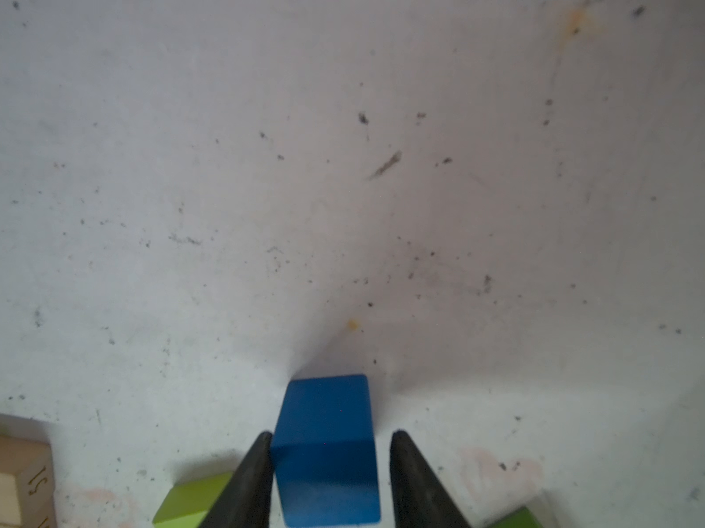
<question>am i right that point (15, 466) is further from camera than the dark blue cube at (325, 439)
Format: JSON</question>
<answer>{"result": true}</answer>
